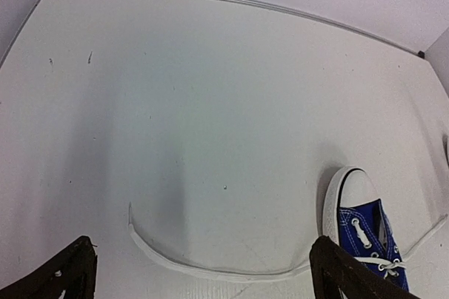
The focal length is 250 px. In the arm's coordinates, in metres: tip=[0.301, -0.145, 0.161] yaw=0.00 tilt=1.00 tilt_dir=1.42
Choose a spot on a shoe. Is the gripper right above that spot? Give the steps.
Shoe: at (356, 223)
Where the gripper would land: (170, 255)
Offset right in the image ≈ 0.207 m
Offset up in the image ≈ 0.021 m
Image right, in the arm's axes = (cos(yaw), sin(yaw)) = (cos(0.00), sin(0.00)) = (1.000, 0.000)
Image up, in the arm's axes = (-sin(yaw), cos(yaw)) = (0.000, 1.000)
Move = offset right * image right + offset up * image up = 0.207 * (1.000, 0.000) + 0.021 * (0.000, 1.000) = (0.207, 0.021) m
Target = tip + move = (0.301, -0.145) + (0.207, 0.021) = (0.508, -0.124) m
Distance to move = sqrt(0.207^2 + 0.021^2) = 0.208 m
Lined up (within 0.02 m)? 0.208 >= 0.02, so no
